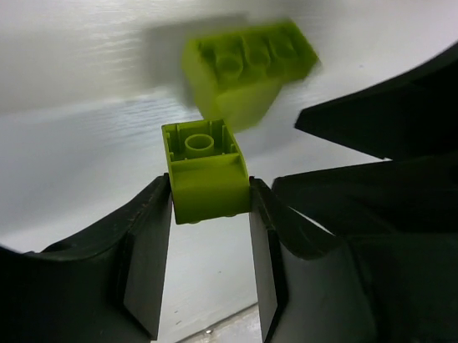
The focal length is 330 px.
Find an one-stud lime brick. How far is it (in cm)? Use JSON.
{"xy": [210, 184], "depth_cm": 13.5}
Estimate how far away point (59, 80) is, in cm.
16.2
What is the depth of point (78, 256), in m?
0.06
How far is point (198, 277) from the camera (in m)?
0.29
